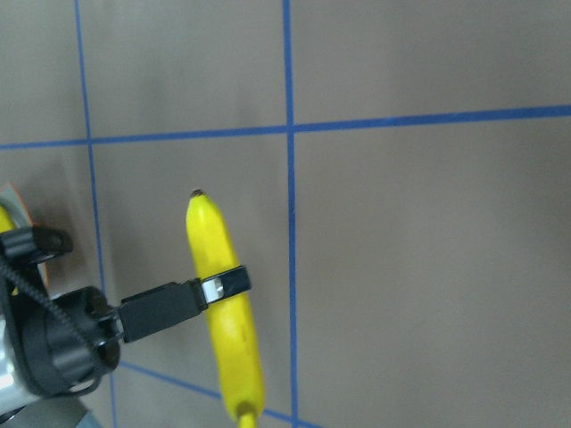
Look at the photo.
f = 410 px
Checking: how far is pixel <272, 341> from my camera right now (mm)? around 579 millimeters
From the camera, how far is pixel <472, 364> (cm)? around 44.9 centimeters
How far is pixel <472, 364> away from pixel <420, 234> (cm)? around 15.1 centimeters
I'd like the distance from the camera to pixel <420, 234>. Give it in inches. around 18.0 inches
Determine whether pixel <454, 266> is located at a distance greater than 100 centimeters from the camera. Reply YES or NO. NO
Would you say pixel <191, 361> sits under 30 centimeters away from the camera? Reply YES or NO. NO
